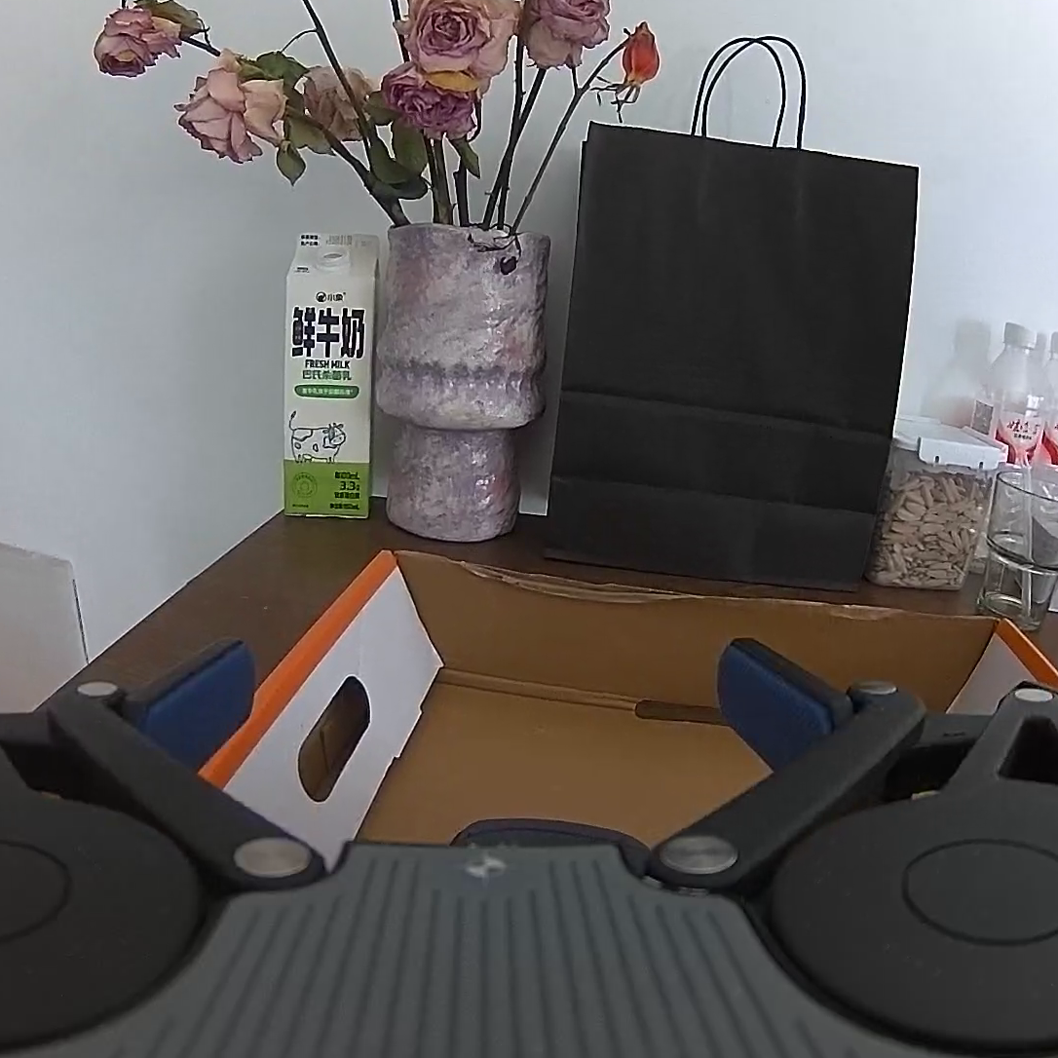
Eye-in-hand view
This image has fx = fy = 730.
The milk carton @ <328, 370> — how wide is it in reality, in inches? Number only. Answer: 2.7
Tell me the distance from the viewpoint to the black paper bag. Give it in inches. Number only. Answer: 19.4
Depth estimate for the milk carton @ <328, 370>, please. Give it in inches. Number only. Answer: 22.3
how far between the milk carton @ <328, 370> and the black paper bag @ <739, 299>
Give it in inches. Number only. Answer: 12.6
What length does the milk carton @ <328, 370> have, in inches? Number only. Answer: 9.1
